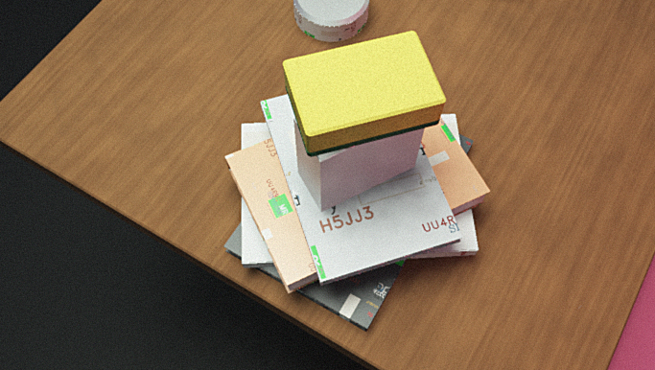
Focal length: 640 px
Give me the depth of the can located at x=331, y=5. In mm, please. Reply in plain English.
The can located at x=331, y=5 sits about 705 mm away.
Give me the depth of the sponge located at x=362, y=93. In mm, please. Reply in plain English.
The sponge located at x=362, y=93 sits about 469 mm away.
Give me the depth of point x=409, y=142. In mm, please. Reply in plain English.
Point x=409, y=142 sits about 534 mm away.
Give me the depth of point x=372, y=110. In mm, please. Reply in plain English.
Point x=372, y=110 sits about 462 mm away.
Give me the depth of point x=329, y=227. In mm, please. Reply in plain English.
Point x=329, y=227 sits about 558 mm away.
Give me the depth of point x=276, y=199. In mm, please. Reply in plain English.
Point x=276, y=199 sits about 581 mm away.
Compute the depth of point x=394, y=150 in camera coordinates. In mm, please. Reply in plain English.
The depth is 531 mm.
